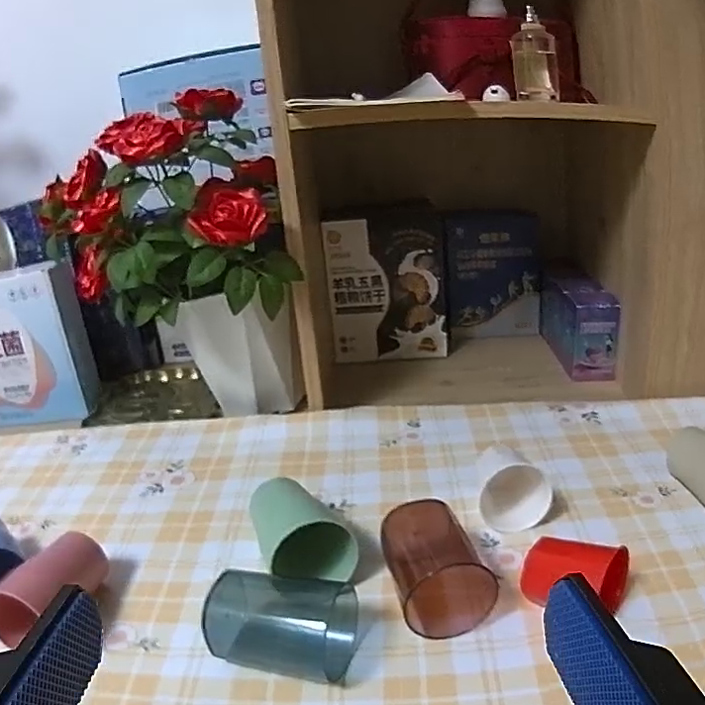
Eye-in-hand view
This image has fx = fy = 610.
What is the distance between the camera and the white cup at (517,494)?
51.6cm.
For a two-finger grasp, how wide is the brown cup at (446,584)?
5.8cm.
what is distance of the brown cup at (446,584) to the camera
39.8cm.
From the camera, how far is the pink cup at (71,561)?
45.5cm.
